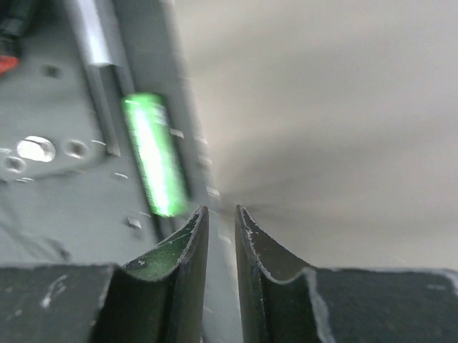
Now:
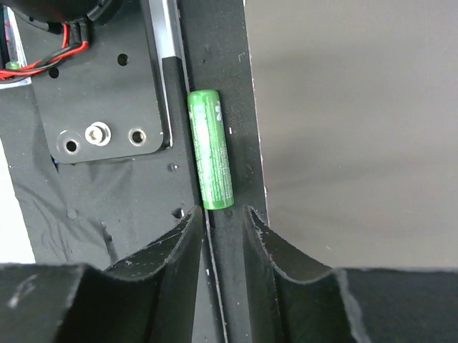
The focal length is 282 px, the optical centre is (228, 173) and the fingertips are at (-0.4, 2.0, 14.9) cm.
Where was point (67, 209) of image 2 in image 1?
[20, 228]
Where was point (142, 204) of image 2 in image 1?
[93, 216]
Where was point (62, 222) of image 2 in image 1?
[17, 241]
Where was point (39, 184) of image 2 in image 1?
out of view
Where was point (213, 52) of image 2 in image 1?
[151, 55]
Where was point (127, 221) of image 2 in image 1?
[82, 234]
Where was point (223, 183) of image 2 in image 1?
[173, 188]
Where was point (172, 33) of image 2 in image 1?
[104, 40]
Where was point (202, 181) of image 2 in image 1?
[149, 187]
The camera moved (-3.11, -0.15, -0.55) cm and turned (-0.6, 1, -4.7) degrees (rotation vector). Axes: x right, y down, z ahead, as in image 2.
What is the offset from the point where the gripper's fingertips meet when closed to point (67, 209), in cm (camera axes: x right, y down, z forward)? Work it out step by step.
Same point in image 1: (20, 228)
Lens distortion: small
With the camera's turn undone = (20, 228) rotated by (0.6, -1, 4.7) degrees = (9, 208)
Disparity in x = 9 - 67 = -58 px
Pixels from centre = 9 - 228 = -219 px
Depth = (focal length · move right - pixels from centre · move ahead) / disparity = (282 · (-3.11) - (-219) · (-0.55)) / (-58) = (-877.02 - 120.45) / (-58) = -997.47 / (-58) = 17.2 cm
Right of the camera ≈ -10.0 cm
Down from the camera ≈ 2.2 cm
Offset = (right, down, depth) - fingertips = (-10.0, 2.2, 17.2) - (-0.4, 2.0, 14.9) = (-9.6, 0.2, 2.3) cm
If I closed now, would that point be between the fingertips? no
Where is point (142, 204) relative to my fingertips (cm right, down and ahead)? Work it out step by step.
Same point in image 1: (93, 216)
Lens distortion: small
With the camera's turn undone = (93, 216) rotated by (0.6, -1, 4.7) degrees = (84, 202)
Disparity in x = 84 - 142 = -58 px
Pixels from centre = 84 - 228 = -144 px
Depth = (focal length · move right - pixels from centre · move ahead) / disparity = (282 · (-3.11) - (-144) · (-0.55)) / (-58) = (-877.02 - 79.2) / (-58) = -956.22 / (-58) = 16.5 cm
Right of the camera = (x - centre x) · depth / focal length = (142 - 228) · 16.5 / 282 = -5.0 cm
Down from the camera = (y - centre y) · depth / focal length = (204 - 173) · 16.5 / 282 = 1.8 cm
Offset = (right, down, depth) - fingertips = (-5.0, 1.8, 16.5) - (-0.4, 2.0, 14.9) = (-4.6, -0.2, 1.6) cm
If I closed now, would that point be between the fingertips? maybe
